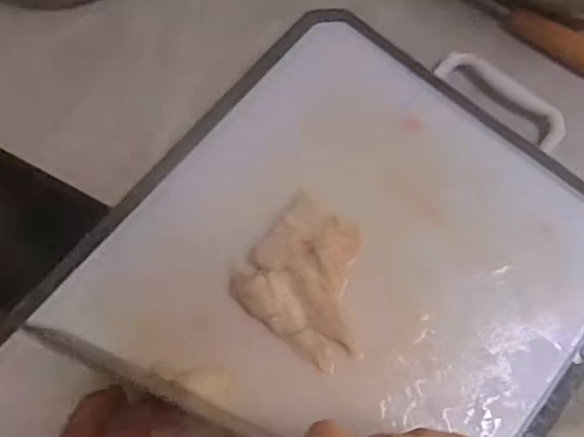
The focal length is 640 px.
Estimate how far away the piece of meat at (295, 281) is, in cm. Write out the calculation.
Edges: (246, 258), (356, 348)
Actual size ≈ 8.9 cm
Size in the image = √((356 − 246)² + (348 − 258)²) = 142 px
Distance from the camera = focal length × actual size ÷ size in the image = 640 × 8.9 ÷ 142 = 40.1 cm
